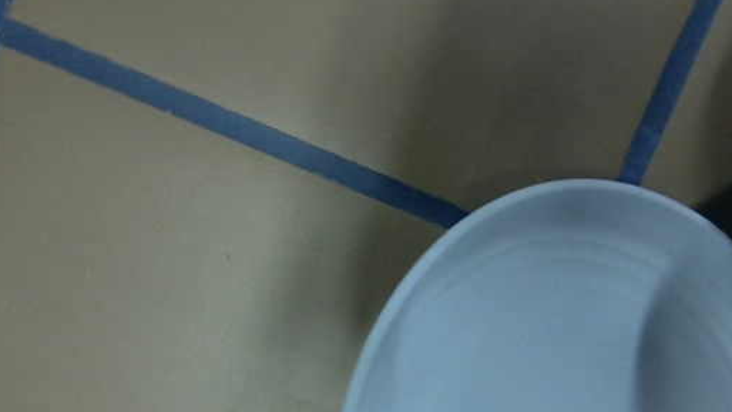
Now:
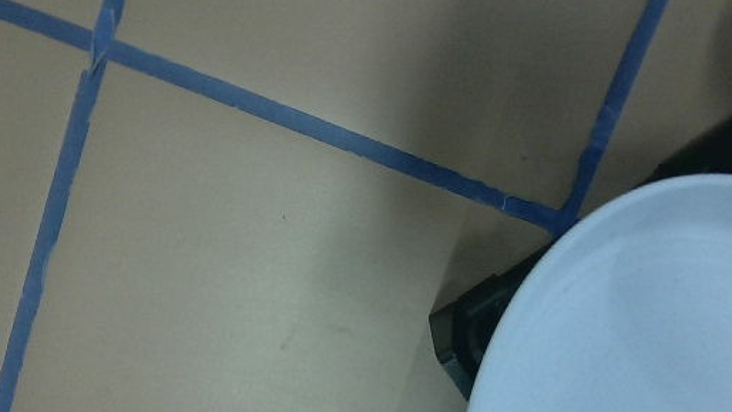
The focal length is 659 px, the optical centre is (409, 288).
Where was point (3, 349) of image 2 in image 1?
out of view
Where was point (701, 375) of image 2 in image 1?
out of view
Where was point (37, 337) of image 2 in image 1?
out of view
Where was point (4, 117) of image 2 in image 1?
out of view
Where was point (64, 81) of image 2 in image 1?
out of view
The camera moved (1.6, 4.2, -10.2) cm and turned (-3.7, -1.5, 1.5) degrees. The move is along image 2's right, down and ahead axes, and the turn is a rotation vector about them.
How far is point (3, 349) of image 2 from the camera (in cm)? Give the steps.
Match in image 1: out of view, so can't triangulate
Depth ≈ 36.4 cm
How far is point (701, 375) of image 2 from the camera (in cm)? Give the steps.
Match in image 1: out of view, so can't triangulate
Depth ≈ 20.2 cm
